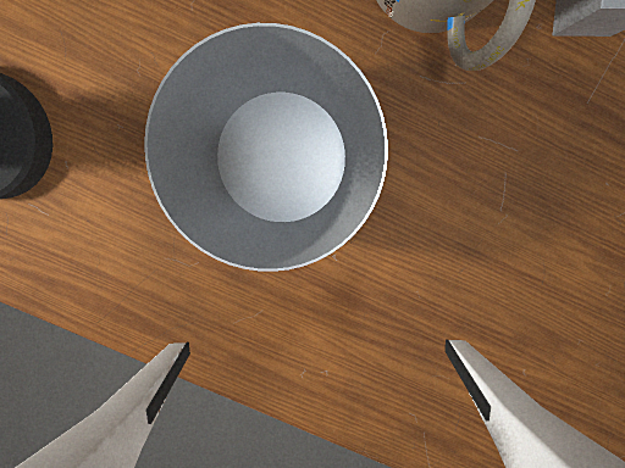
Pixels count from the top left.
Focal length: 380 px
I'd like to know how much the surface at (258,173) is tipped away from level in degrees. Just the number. 0
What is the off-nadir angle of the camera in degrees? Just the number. 10
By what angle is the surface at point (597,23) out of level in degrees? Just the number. 90
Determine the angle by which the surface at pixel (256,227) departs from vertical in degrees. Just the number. 18
